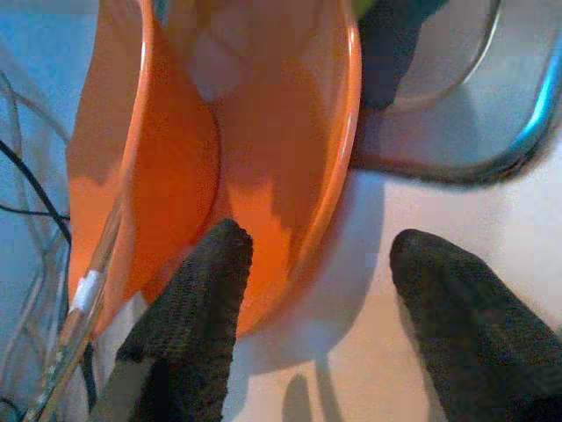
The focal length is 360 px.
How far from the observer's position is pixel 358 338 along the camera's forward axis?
120mm

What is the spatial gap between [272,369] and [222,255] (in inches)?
3.46

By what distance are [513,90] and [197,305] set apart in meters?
0.092

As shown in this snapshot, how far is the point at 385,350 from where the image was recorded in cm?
11.2

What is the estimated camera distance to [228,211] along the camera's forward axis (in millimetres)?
184

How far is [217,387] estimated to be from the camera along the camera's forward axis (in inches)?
2.86

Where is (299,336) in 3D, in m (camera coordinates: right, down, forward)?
(0.006, 0.049, 0.140)

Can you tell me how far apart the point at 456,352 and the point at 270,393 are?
0.328 feet

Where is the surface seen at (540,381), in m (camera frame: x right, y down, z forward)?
(0.040, 0.026, 0.055)

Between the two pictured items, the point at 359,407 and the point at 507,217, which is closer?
the point at 507,217

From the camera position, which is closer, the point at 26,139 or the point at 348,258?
the point at 348,258

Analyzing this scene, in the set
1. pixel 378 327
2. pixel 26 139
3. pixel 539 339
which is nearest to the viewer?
pixel 539 339

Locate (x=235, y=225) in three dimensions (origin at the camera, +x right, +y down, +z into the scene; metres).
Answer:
(-0.013, 0.004, 0.097)

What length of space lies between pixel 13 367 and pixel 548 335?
559 mm

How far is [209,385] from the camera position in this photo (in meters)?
0.070

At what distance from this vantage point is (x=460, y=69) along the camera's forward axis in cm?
10.1

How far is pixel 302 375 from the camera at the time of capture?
0.138 metres

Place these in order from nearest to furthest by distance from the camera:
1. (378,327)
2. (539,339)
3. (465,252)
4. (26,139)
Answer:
(539,339) → (465,252) → (378,327) → (26,139)

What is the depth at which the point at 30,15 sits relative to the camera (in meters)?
0.395

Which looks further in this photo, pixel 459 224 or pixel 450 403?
pixel 459 224

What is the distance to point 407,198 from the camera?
0.368 feet

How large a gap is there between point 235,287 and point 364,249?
5.1 cm

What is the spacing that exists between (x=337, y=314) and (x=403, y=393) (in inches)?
1.27
